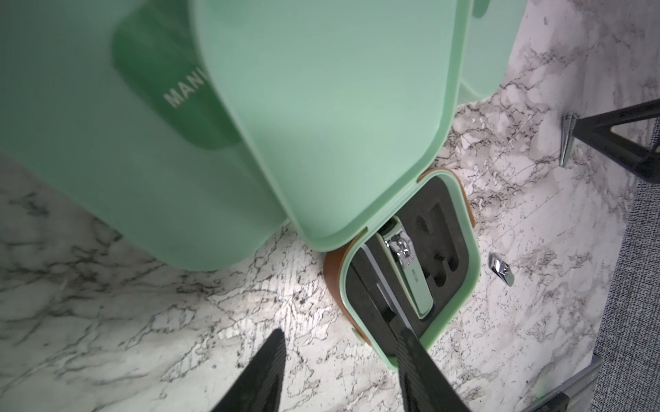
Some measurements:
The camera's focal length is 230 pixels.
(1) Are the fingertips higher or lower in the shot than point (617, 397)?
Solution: In the shot, the fingertips appear higher than point (617, 397).
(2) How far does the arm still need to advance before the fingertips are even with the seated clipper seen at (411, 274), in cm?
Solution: Estimated 5.3 cm.
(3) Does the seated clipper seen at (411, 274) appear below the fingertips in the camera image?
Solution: No.
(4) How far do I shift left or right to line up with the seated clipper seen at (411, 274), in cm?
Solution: 4.9 cm right, approximately.
